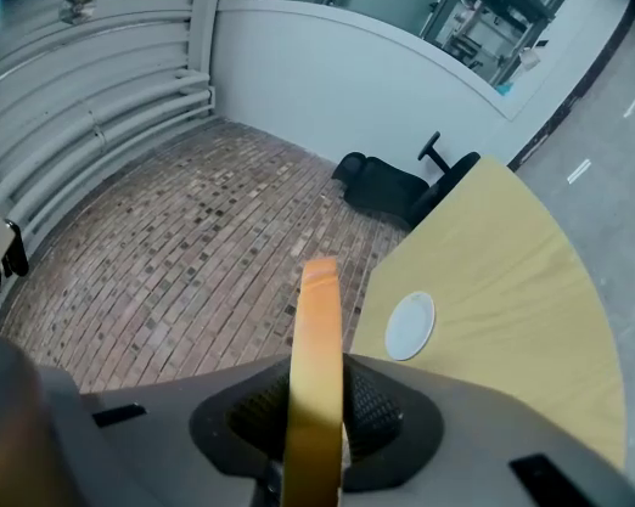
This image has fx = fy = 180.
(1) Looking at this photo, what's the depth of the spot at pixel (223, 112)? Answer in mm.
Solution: 1591 millimeters
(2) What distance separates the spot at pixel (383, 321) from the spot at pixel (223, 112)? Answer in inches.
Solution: 92.7 inches
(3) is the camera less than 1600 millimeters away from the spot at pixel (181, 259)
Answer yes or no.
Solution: yes
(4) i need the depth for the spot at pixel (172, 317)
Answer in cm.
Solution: 61.3 centimeters
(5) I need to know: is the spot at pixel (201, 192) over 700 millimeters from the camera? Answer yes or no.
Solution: yes
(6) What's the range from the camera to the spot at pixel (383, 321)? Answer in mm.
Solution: 484 millimeters
